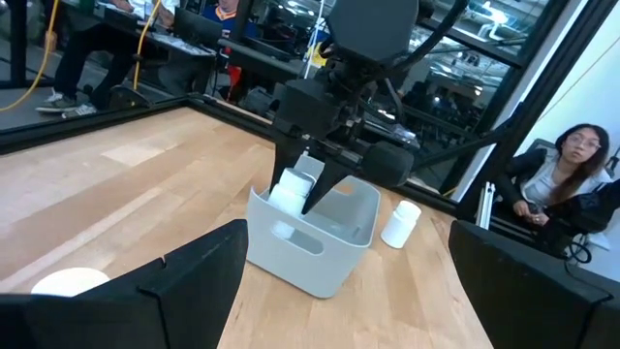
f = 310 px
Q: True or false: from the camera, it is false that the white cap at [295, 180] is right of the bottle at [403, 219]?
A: true
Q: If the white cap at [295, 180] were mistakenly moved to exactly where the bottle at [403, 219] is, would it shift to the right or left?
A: right
